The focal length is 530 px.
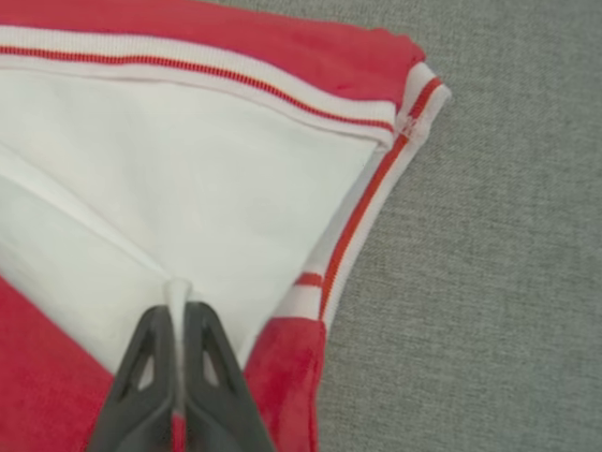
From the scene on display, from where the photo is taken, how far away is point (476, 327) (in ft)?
0.584

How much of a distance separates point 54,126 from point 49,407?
0.083m

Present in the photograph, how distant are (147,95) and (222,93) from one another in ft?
0.069

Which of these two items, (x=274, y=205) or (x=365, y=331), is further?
(x=365, y=331)

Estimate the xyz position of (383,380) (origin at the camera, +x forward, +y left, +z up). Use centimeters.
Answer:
(16.9, -2.4, -4.7)

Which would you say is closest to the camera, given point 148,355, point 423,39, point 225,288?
point 148,355

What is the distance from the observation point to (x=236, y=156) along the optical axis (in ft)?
0.483

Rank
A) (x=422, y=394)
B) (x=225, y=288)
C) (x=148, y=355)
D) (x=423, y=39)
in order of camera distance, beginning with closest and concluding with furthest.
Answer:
(x=148, y=355)
(x=225, y=288)
(x=422, y=394)
(x=423, y=39)

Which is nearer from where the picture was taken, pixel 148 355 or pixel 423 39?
pixel 148 355

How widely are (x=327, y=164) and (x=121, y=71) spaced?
0.064 m

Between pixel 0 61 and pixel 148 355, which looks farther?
pixel 0 61

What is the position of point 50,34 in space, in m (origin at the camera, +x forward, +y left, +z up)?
(0.149, 0.073, 0.058)

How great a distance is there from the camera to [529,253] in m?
0.188

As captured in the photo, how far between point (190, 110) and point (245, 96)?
16mm

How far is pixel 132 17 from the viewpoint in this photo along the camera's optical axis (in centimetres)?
16.1

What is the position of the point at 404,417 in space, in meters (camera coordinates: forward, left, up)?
(0.167, -0.030, -0.057)

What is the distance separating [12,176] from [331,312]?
0.325 ft

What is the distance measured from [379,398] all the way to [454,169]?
0.256ft

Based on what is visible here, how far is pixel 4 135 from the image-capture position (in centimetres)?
13.2

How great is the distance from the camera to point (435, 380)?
0.171 metres

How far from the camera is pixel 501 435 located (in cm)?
17.1

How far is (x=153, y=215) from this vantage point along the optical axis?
0.134 metres

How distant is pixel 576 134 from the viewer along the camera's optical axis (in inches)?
8.05
